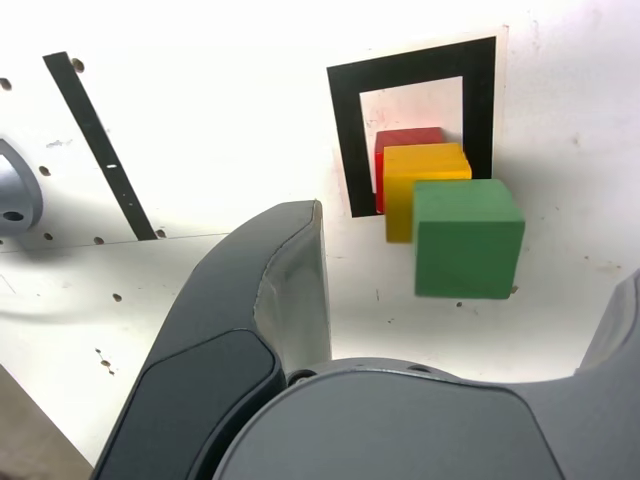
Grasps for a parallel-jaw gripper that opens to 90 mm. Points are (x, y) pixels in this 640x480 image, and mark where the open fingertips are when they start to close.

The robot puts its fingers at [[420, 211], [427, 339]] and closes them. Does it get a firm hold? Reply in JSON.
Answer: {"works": false, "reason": "finger_hits_object"}

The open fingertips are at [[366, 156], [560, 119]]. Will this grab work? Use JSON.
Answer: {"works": false, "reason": "misses"}

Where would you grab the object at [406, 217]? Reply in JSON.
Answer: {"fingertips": [[385, 245], [533, 222]]}

